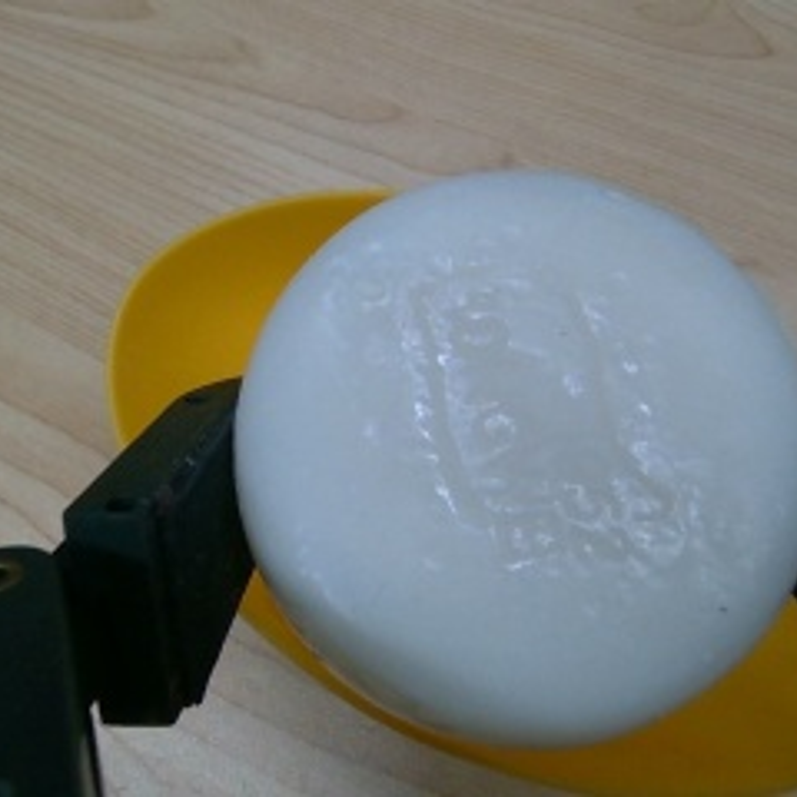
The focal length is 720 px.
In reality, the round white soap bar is 6.0 cm wide.
